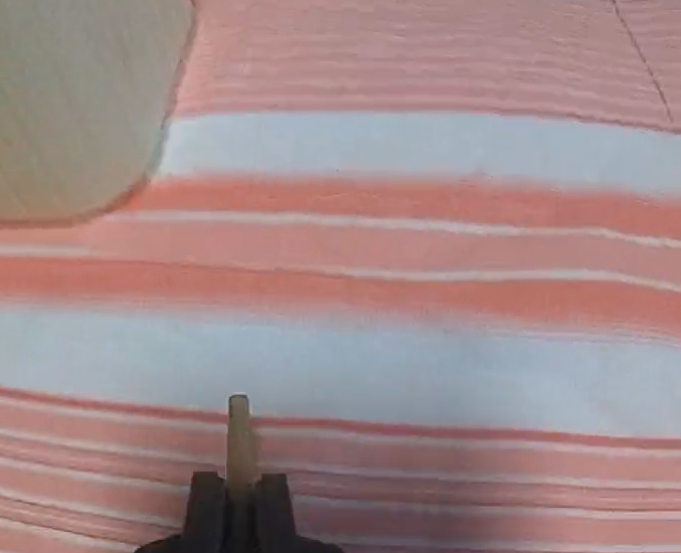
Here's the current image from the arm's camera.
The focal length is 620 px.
Q1. Please report the distance between the lens and the spot at (x=658, y=372). Measure in cm.
A1. 15.4 cm.

Q2. I'm checking: the spot at (x=419, y=108) further than 10 cm from the camera? Answer yes or no.
A2. Yes.

Q3. Distance, the spot at (x=76, y=129) to the spot at (x=292, y=410)? Measure in cm.
A3. 9.5 cm.

Q4. what depth is the spot at (x=76, y=129) at
Measure in cm.
A4. 15.5 cm.

